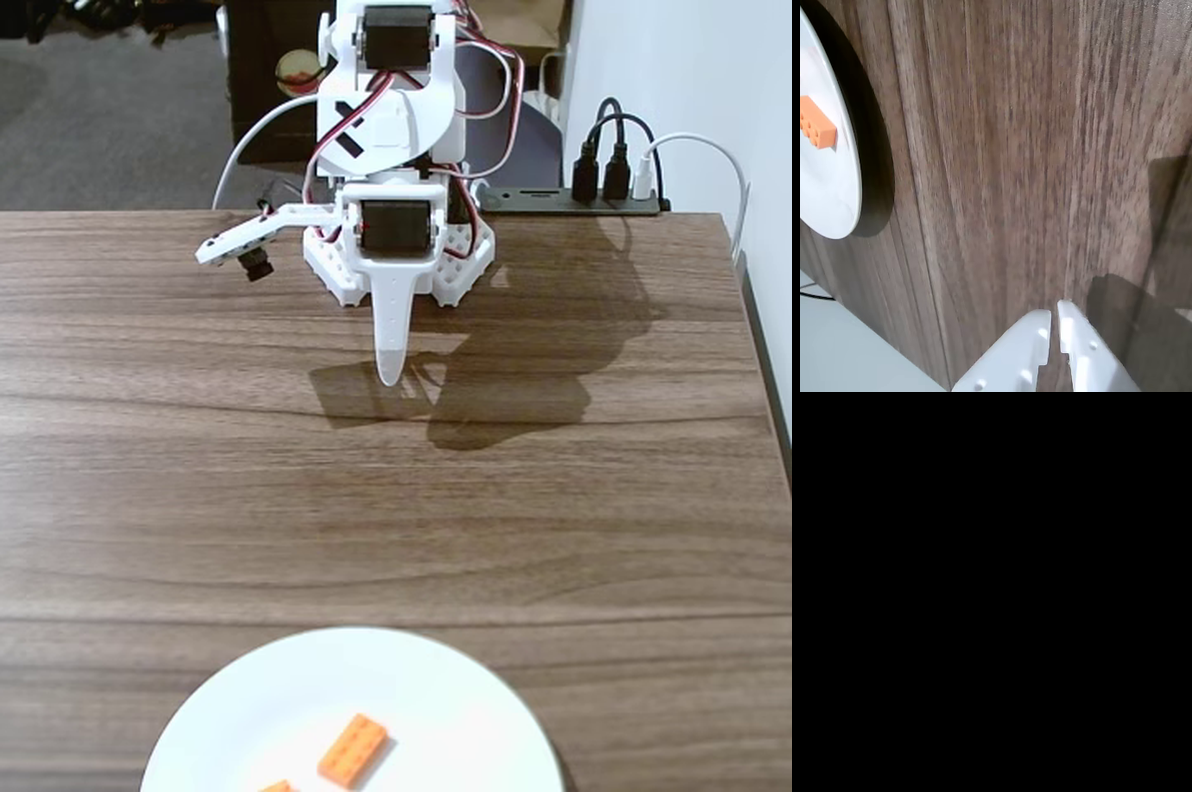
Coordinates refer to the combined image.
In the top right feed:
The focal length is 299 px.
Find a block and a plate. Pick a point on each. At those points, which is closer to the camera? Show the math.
Block: at (814, 122), depth ≈ 20.5 cm
Plate: at (827, 210), depth ≈ 25.0 cm
Depths: 20.5 < 25.0
Closer to the camera: block
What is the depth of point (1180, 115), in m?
0.092
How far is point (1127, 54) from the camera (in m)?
0.094
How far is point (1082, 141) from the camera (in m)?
0.114
